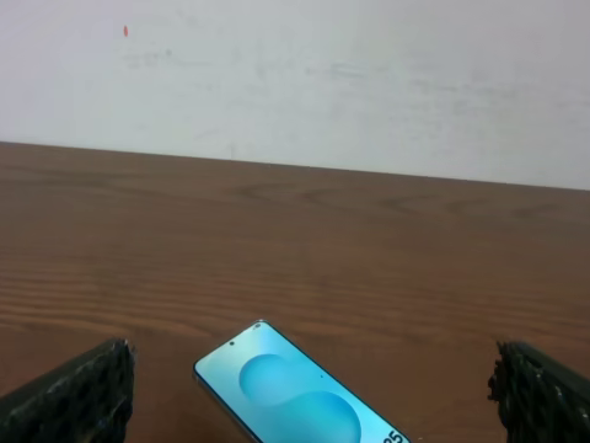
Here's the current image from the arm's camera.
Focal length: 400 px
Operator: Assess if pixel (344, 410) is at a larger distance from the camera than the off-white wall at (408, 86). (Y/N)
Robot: N
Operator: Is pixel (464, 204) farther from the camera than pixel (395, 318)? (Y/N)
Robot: Y
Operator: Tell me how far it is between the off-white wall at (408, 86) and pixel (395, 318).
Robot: Measured point to point, the off-white wall at (408, 86) and pixel (395, 318) are 36.4 centimetres apart.
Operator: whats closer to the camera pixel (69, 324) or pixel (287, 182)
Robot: Of pixel (69, 324) and pixel (287, 182), the one in front from the camera's view is pixel (69, 324).
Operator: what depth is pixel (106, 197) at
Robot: The camera depth at pixel (106, 197) is 48.1 centimetres.
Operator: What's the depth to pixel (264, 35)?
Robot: In this image, the depth of pixel (264, 35) is roughly 53.2 centimetres.
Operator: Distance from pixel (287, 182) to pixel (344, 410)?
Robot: Measured in 3D, the distance from pixel (344, 410) to pixel (287, 182) is 35.5 centimetres.
